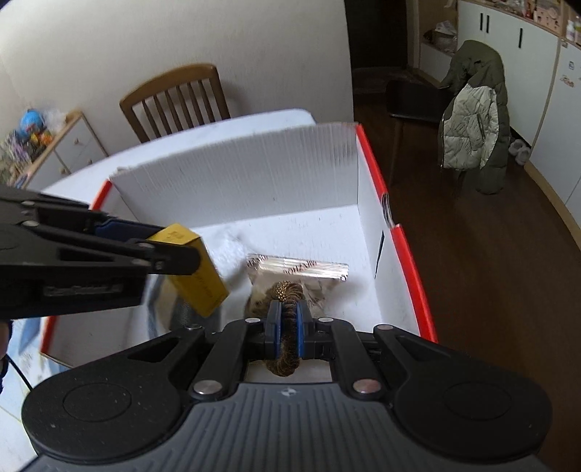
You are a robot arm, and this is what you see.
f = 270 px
### which is deeper the box at x=254, y=170 or the point at x=411, y=283
the box at x=254, y=170

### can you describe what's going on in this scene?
A black gripper is reaching into an open white box with red edges and holding a yellow object. A few other items, including a shiny packet, lie in the box, which sits on a white table. Behind it are chairs, a dark floor and white cabinets.

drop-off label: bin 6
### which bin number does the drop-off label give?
The label says bin 6.

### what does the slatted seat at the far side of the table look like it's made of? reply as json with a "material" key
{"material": "wood"}

### Work out how far the wooden chair at x=171, y=81 is from the camera's viewpoint.
34.0 inches

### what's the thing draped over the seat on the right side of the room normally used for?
It's a jacket, normally worn to keep warm outdoors.

